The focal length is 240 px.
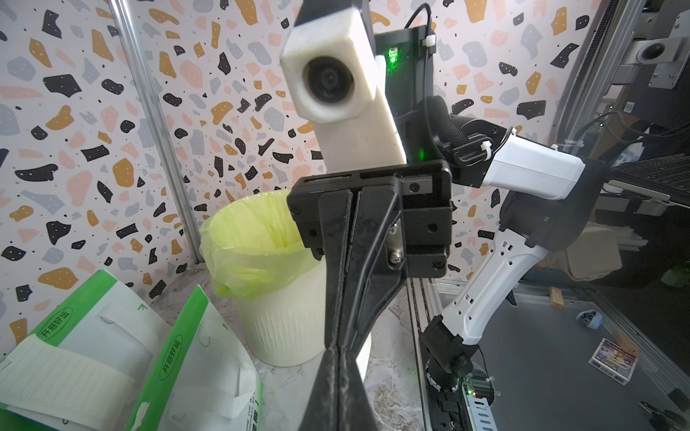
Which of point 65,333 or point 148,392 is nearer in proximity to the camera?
point 148,392

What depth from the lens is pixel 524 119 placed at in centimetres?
56.5

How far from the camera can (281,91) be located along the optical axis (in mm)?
617

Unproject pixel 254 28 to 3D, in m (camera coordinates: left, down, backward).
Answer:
(0.203, -0.431, -0.568)

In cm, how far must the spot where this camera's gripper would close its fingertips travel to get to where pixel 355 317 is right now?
1.7

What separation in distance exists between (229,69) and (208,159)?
0.24m

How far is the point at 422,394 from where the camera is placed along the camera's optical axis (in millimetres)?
495

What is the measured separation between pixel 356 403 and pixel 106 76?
81.1cm

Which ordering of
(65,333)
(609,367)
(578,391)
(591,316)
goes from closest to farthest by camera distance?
(65,333) → (578,391) → (609,367) → (591,316)

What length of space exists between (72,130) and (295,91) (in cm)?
67.6

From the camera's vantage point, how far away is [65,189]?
49.5cm

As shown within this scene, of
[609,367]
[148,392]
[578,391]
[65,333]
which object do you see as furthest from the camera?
[609,367]

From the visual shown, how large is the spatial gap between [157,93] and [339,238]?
0.79 metres

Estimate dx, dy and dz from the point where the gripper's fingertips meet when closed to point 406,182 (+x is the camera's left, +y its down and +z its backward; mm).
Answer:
(-38, -73, -46)

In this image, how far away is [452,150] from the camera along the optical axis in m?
0.23

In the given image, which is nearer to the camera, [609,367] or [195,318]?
[195,318]

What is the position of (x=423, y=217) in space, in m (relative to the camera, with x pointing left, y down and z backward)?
(-0.050, -0.004, -0.148)

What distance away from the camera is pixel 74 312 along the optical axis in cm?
34.3

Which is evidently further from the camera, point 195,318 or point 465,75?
point 465,75

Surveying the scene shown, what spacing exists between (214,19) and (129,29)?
0.20 metres

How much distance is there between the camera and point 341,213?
0.427 ft

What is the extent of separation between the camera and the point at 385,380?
518 mm

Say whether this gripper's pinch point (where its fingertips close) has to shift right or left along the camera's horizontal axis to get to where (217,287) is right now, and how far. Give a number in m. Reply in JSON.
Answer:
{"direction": "left", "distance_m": 0.210}

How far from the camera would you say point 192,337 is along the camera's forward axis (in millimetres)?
314

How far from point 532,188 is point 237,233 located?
1.776 ft

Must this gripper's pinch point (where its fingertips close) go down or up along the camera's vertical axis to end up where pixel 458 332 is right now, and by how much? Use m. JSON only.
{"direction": "down", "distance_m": 0.132}

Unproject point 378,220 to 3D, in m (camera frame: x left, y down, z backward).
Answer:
(-0.019, -0.002, -0.122)
